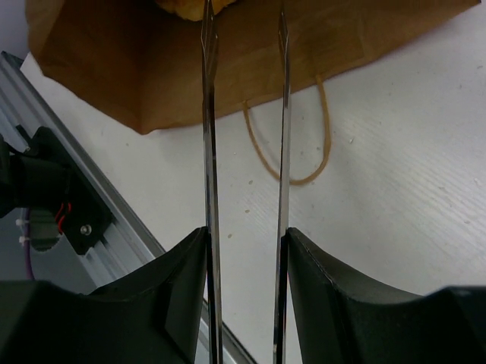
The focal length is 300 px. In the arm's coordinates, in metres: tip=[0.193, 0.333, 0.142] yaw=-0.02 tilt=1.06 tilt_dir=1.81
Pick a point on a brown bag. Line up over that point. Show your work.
Brown bag: pixel (156, 67)
Where the gripper would land: (309, 222)
Gap right in the image ≈ -0.170 m
Gap up in the image ≈ 0.180 m
Image right, in the arm's axes = (cos(yaw), sin(yaw)) = (cos(-0.02), sin(-0.02)) = (1.000, -0.020)
Image up, in the arm's axes = (-sin(yaw), cos(yaw)) = (0.020, 1.000)
Move = gap right * image right + gap up * image up = -0.170 * (1.000, -0.020) + 0.180 * (0.020, 1.000) = (-0.166, 0.183) m
Goal = tip + move = (0.193, 0.333) + (-0.166, 0.183) = (0.027, 0.516) m
Length of the move = sqrt((-0.166)^2 + 0.183^2) = 0.247 m
Lined up before the move (within 0.02 m)? 0.247 >= 0.02, so no
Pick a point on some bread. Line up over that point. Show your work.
Bread: pixel (190, 13)
Where the gripper would land: (309, 222)
Gap right in the image ≈ -0.114 m
Gap up in the image ≈ 0.223 m
Image right, in the arm's axes = (cos(yaw), sin(yaw)) = (cos(-0.02), sin(-0.02)) = (1.000, -0.020)
Image up, in the arm's axes = (-sin(yaw), cos(yaw)) = (0.020, 1.000)
Move = gap right * image right + gap up * image up = -0.114 * (1.000, -0.020) + 0.223 * (0.020, 1.000) = (-0.110, 0.225) m
Goal = tip + move = (0.193, 0.333) + (-0.110, 0.225) = (0.083, 0.558) m
Length of the move = sqrt((-0.110)^2 + 0.225^2) = 0.250 m
Lined up before the move (within 0.02 m)? 0.250 >= 0.02, so no
